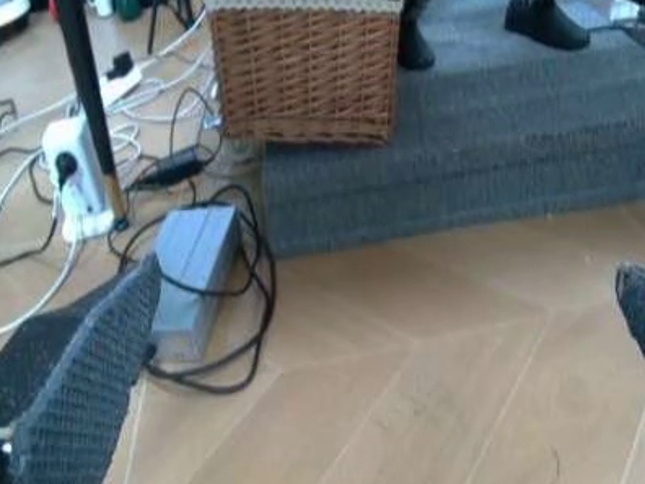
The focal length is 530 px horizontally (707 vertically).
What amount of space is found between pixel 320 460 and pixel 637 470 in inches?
14.59

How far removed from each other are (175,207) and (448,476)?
72.3 centimetres

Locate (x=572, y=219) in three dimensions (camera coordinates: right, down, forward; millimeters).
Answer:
(436, -30, 909)

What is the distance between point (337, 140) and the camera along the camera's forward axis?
91.7cm

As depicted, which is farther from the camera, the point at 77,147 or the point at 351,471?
the point at 77,147

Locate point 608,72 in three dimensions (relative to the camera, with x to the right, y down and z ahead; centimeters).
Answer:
(54.7, -24.3, 100.1)

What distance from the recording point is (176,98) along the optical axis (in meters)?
1.504

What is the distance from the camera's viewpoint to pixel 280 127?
0.906 metres

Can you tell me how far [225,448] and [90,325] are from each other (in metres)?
0.625

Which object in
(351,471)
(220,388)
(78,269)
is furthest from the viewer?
(78,269)

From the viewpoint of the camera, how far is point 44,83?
5.718ft

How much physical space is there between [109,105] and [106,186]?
577 mm

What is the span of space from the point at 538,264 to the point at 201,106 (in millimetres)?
956

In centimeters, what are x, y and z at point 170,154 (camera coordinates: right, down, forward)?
(-36.3, -15.8, 127.1)

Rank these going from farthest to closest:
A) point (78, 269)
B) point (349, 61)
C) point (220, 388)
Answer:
1. point (78, 269)
2. point (349, 61)
3. point (220, 388)

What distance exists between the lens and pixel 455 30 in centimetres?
124.6

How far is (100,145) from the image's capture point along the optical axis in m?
0.976

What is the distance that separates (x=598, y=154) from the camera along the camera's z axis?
0.888m

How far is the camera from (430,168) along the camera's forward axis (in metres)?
0.885

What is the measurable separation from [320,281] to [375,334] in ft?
0.464

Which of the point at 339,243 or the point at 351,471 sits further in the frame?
the point at 339,243

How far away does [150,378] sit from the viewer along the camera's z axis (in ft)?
2.564

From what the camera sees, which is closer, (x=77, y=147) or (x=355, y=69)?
(x=355, y=69)
